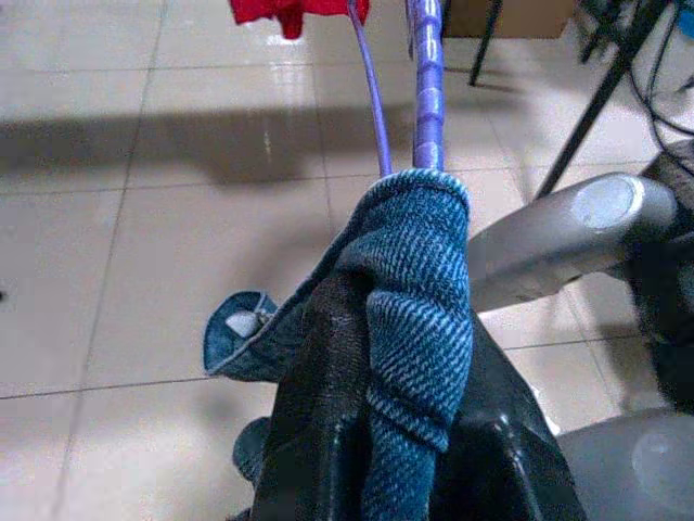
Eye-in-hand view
closer one (the spot at (433, 252), the spot at (149, 188))	spot at (433, 252)
the spot at (345, 300) or the spot at (490, 292) in front	spot at (345, 300)
the spot at (329, 161) depth (from camera) (millimetres)	1172
farther of the spot at (309, 182) and the spot at (91, 239)	spot at (309, 182)
